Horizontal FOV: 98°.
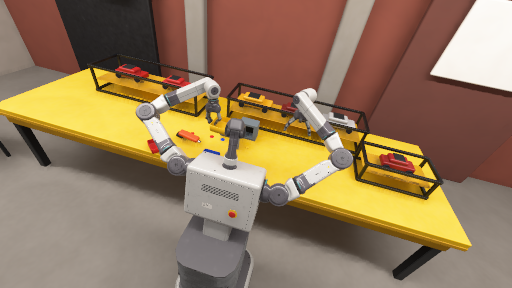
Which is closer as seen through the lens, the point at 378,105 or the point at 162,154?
the point at 162,154

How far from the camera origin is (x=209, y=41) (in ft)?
9.85

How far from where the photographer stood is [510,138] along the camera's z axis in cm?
275.4

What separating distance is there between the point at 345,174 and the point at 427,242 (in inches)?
27.09

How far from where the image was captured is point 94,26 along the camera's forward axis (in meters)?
3.06

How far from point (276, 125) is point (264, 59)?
1.20 meters

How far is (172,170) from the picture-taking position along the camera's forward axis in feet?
3.54

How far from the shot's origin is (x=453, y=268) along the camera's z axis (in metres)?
2.07

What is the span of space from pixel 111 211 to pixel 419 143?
3.60m

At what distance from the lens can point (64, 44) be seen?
3637mm

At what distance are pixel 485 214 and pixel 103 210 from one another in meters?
4.22

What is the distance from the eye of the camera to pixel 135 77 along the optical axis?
2034 millimetres

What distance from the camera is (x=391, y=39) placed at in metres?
2.47

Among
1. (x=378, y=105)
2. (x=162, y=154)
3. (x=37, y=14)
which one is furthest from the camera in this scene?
(x=37, y=14)

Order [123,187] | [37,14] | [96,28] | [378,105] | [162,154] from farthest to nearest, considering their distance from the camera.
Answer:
[37,14]
[96,28]
[378,105]
[123,187]
[162,154]

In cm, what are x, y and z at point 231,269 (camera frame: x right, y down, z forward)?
(-11.4, 58.4, 103.2)

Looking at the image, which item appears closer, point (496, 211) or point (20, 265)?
point (20, 265)

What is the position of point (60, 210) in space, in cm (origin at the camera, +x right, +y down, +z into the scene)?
(-177.2, 60.3, 200.9)

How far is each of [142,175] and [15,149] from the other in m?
1.48

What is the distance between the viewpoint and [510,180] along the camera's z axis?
3.07 m

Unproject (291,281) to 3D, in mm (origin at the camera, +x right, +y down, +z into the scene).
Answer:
(289, 1118, 1802)

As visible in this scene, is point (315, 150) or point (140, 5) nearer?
point (315, 150)

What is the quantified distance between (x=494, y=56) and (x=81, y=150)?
4429mm
